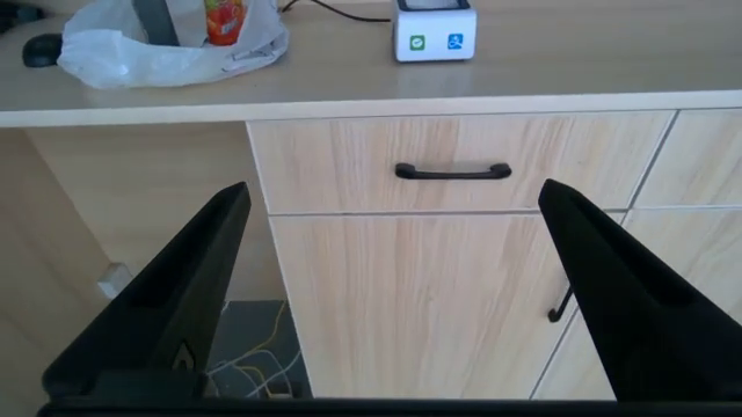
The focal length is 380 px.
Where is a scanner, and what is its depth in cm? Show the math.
Position in the image: (433, 28)
Edge pixels: (392, 31), (475, 31)
Apparent size = 475 − 392 = 83 px
Actual size ≈ 9.0 cm
Depth = focal length × actual size ÷ apparent size = 380 × 9.0 ÷ 83 = 41.2 cm
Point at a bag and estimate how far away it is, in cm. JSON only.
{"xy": [162, 52], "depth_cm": 33.5}
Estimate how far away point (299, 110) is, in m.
0.358
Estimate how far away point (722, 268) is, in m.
0.474
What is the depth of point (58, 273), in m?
1.008
